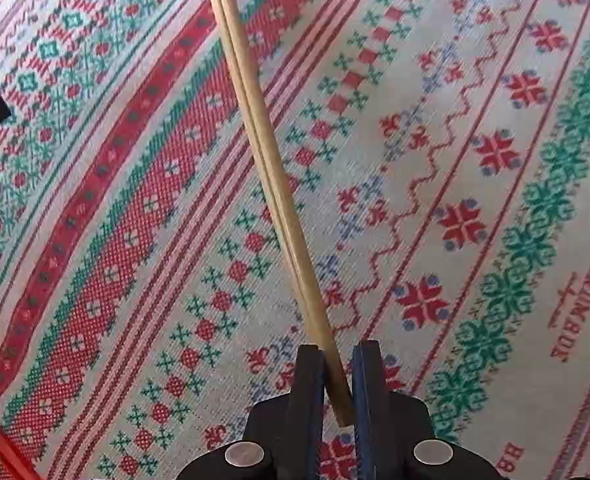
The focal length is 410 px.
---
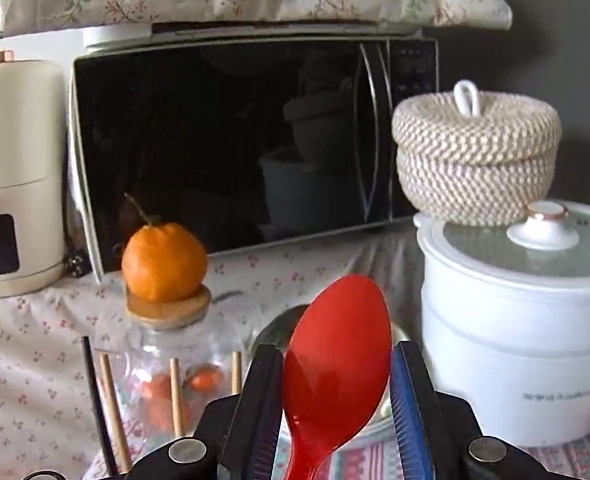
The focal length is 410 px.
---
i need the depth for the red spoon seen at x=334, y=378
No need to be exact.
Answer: From the lens, the red spoon seen at x=334, y=378 is about 117 mm away.
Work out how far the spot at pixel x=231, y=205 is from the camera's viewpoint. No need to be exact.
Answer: The distance between the camera and the spot at pixel x=231, y=205 comes out to 575 mm.
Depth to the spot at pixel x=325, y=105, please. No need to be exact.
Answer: The spot at pixel x=325, y=105 is at a depth of 580 mm.
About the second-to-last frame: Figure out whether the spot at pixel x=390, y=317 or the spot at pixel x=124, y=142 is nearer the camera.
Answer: Between the spot at pixel x=124, y=142 and the spot at pixel x=390, y=317, the one more in the foreground is the spot at pixel x=390, y=317.
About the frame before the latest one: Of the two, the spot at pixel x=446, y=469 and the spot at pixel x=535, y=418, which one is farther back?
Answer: Comparing how far the spot at pixel x=446, y=469 and the spot at pixel x=535, y=418 are from the camera, the farther is the spot at pixel x=535, y=418.
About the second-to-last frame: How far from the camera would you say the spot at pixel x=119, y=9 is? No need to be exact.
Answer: The picture puts the spot at pixel x=119, y=9 at a depth of 195 mm.
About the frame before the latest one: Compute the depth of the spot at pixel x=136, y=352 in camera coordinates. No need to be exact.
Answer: Measured from the camera, the spot at pixel x=136, y=352 is 163 mm away.
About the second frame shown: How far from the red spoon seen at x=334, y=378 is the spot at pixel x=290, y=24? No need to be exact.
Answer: distance from the spot at pixel x=290, y=24 to the red spoon seen at x=334, y=378 is roughly 501 mm
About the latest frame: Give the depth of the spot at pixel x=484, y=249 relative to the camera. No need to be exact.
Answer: Seen from the camera, the spot at pixel x=484, y=249 lies at a depth of 398 mm.
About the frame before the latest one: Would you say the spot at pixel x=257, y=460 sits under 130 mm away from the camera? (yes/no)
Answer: yes
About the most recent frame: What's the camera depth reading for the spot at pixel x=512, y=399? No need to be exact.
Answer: The camera sees the spot at pixel x=512, y=399 at a depth of 367 mm.
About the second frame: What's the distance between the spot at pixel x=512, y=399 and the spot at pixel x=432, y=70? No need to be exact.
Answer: The Euclidean distance from the spot at pixel x=512, y=399 to the spot at pixel x=432, y=70 measures 432 mm.
